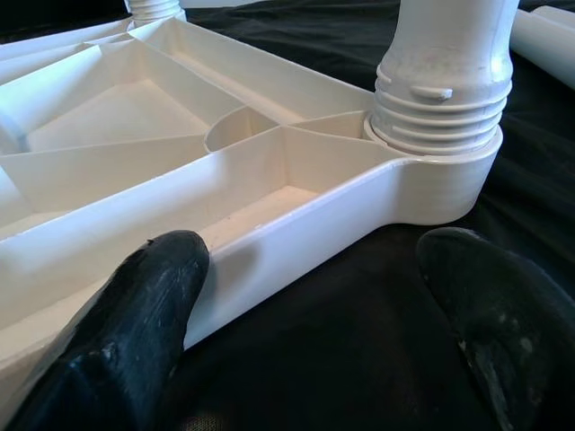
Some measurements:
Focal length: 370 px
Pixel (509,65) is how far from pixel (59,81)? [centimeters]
29 cm
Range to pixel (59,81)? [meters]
0.27 m
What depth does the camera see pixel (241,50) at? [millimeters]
269 mm
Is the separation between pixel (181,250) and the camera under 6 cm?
No
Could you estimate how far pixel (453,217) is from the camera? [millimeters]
153 mm
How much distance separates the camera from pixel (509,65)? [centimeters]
13 cm
